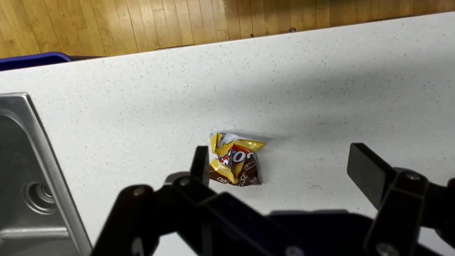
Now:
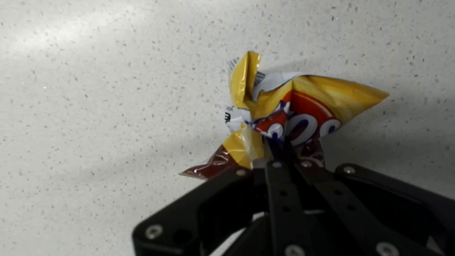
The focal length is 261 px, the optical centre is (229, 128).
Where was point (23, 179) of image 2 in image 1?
[106, 168]
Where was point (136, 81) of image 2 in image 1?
[168, 131]
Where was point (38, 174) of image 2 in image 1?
[115, 166]
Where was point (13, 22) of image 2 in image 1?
[112, 100]
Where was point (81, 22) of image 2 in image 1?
[145, 104]
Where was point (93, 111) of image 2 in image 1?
[146, 141]
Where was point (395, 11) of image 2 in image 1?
[276, 118]
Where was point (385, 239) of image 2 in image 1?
on the gripper
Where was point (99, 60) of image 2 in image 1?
[151, 121]
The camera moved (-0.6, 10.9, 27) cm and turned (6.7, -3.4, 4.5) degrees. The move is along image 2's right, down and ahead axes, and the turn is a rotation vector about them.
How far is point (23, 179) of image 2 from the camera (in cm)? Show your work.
In image 1: (106, 168)
Lens distortion: small
With the camera's turn undone = (106, 168) rotated by (-6.7, 3.4, -4.5) degrees = (126, 208)
Disparity in x = 126 - 23 = 103 px
Pixels from centre = 126 - 229 = -103 px
Depth = (focal length * move right - pixels from centre * move ahead) / disparity = (261 * (-0.6) - (-103) * 27) / 103 = (-156.6 - (-2781)) / 103 = 2624.4 / 103 = 25.5 cm
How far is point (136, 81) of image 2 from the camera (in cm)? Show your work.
In image 1: (168, 131)
Lens distortion: small
With the camera's turn undone = (168, 131) rotated by (-6.7, 3.4, -4.5) degrees = (185, 166)
Disparity in y = 166 - 81 = 85 px
Pixels from centre = 166 - 128 = 38 px
Depth = (focal length * move down - pixels from centre * move ahead) / disparity = (261 * 10.9 - 38 * 27) / 85 = (2844.9 - 1026) / 85 = 1818.9 / 85 = 21.4 cm
